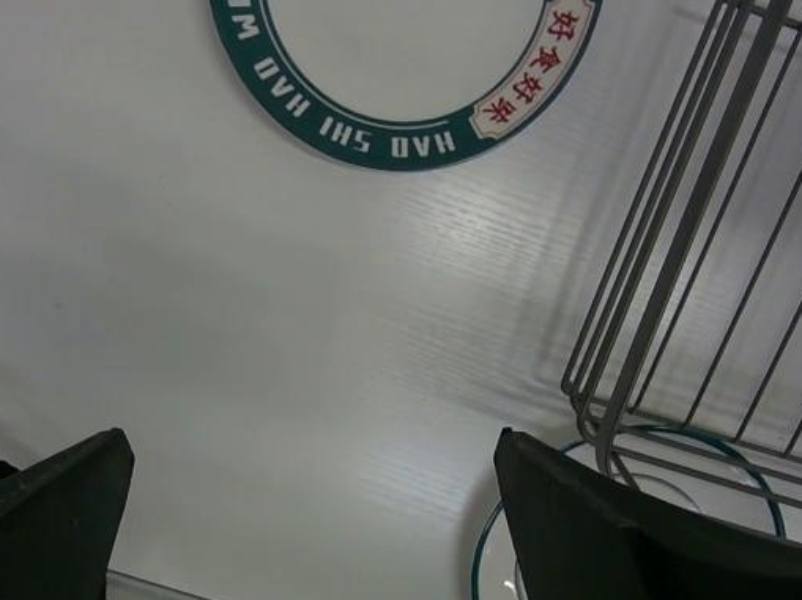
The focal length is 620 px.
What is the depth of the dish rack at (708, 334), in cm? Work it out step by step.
Real span: about 23.0 cm
Edge pixels: (698, 40), (698, 477)
Span in pixels = 477 - 40 = 437 px
Distance from the camera = focal length * real span / span in pixels = 620 * 23.0 / 437 = 32.6 cm
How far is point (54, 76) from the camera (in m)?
0.296
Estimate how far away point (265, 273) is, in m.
0.321
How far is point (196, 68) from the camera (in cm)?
29.6
